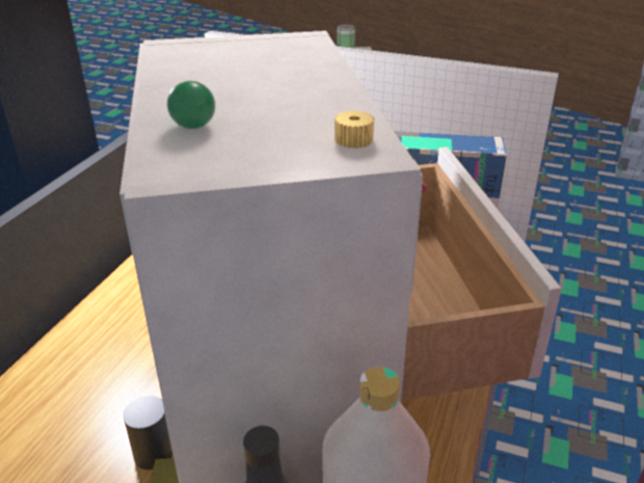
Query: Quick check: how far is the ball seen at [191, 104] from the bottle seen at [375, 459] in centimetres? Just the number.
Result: 31.3
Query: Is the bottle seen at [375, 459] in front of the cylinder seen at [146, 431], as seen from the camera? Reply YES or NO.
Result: YES
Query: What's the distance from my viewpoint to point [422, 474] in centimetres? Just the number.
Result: 50.9
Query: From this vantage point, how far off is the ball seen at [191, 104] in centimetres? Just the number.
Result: 51.6
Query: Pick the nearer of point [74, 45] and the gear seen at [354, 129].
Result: gear seen at [354, 129]
